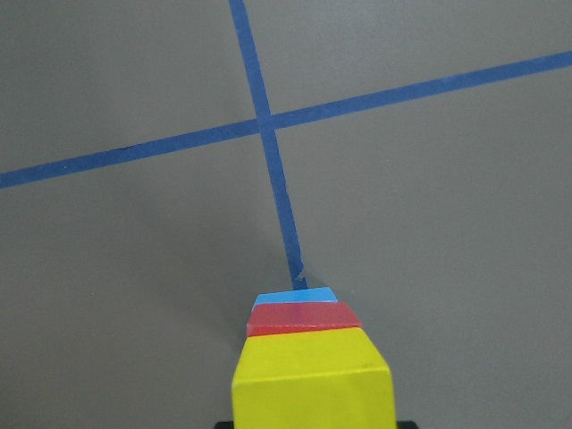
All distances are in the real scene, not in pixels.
From the spot at (85, 401) to the spot at (206, 337) it is 9 cm.
Measured from the camera, the spot at (206, 337) is 28 cm away.
Relative to the camera, the spot at (238, 197) sits at a depth of 28 cm.
As far as I can tell, the spot at (149, 199) is 28 cm from the camera.
The distance from the camera to the spot at (1, 63) is 28 cm.
